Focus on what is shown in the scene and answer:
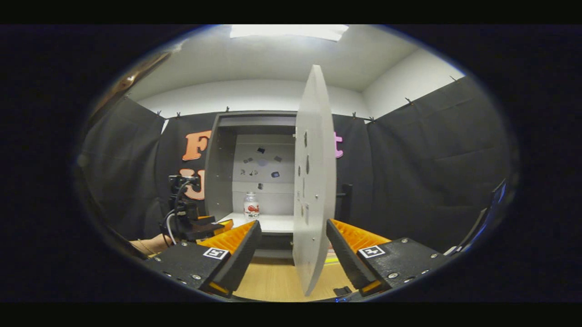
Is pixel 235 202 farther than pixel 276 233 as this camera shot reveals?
Yes

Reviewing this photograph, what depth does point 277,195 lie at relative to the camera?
0.88m

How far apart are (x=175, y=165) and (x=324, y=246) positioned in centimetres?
135.5

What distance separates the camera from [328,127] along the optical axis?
17.6 cm

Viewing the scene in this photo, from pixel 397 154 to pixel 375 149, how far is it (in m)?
0.21

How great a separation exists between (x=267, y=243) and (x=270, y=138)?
0.78 metres

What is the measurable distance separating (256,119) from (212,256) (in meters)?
0.70

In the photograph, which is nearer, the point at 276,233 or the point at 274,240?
the point at 276,233

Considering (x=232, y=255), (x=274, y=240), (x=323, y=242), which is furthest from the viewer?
(x=274, y=240)

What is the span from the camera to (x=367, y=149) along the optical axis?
100.8 cm

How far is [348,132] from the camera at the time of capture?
1.02 meters

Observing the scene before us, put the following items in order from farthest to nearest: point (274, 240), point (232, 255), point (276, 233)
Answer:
point (274, 240) > point (276, 233) > point (232, 255)

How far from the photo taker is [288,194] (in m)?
0.89

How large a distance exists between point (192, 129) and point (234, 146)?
1.971 feet

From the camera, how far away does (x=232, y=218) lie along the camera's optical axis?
2.385 ft

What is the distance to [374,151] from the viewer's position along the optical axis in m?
1.01

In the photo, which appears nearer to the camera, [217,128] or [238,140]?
[217,128]

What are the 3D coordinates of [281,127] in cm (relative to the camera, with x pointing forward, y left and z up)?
(71.9, 5.4, 23.3)

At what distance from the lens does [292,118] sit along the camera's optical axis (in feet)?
2.26

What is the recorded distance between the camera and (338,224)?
5.27 inches

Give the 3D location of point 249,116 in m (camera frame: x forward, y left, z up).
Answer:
(0.663, 0.209, 0.291)

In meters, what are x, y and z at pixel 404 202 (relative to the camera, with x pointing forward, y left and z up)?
(0.709, -0.738, -0.264)

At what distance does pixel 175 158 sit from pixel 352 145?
149.3 centimetres
